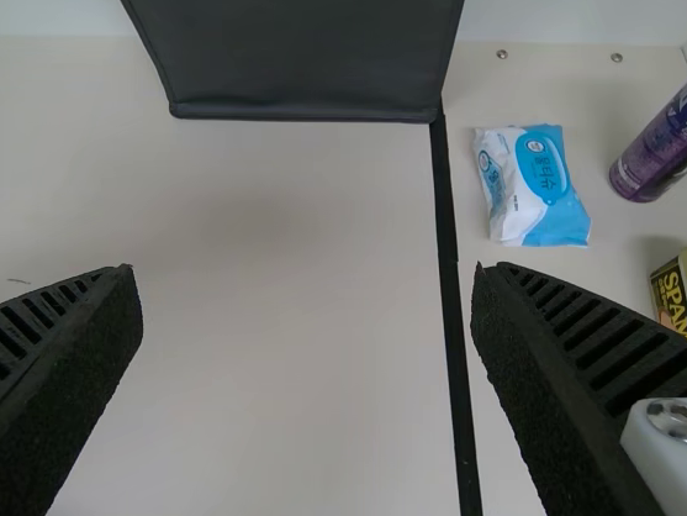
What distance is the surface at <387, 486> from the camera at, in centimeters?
Somewhere near 39.0 cm.
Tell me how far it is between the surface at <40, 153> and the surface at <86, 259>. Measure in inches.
Looks like 5.7 in.
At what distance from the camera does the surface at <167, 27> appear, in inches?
16.8 in or so.
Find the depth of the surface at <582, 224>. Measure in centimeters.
Maybe 44.4 cm.
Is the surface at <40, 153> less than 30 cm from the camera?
No
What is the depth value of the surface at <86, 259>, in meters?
About 0.462 m from the camera.
